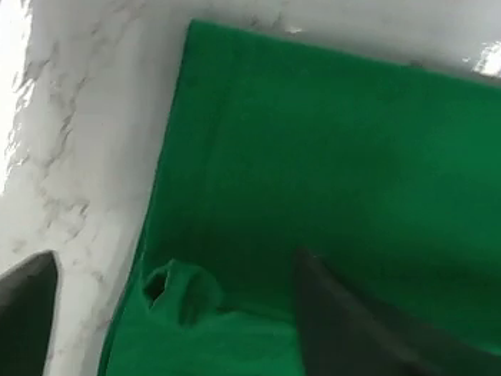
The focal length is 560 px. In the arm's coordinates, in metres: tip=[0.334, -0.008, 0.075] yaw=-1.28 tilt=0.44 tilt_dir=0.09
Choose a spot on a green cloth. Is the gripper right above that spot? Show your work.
Green cloth: pixel (464, 199)
Where the gripper would land: (158, 173)
Gap right in the image ~ 0.120 m
Gap up in the image ~ -0.016 m
Image right, in the arm's axes = (cos(yaw), sin(yaw)) = (cos(-1.28), sin(-1.28)) = (0.287, -0.958)
Image up, in the arm's axes = (-sin(yaw), cos(yaw)) = (0.958, 0.287)
Move = gap right * image right + gap up * image up = 0.120 * (0.287, -0.958) + (-0.016) * (0.958, 0.287) = (0.019, -0.120) m
Target = tip + move = (0.334, -0.008) + (0.019, -0.120) = (0.353, -0.128) m
Length of the move = sqrt(0.019**2 + (-0.120)**2) = 0.121 m
Lined up (within 0.02 m)? 0.121 >= 0.02, so no
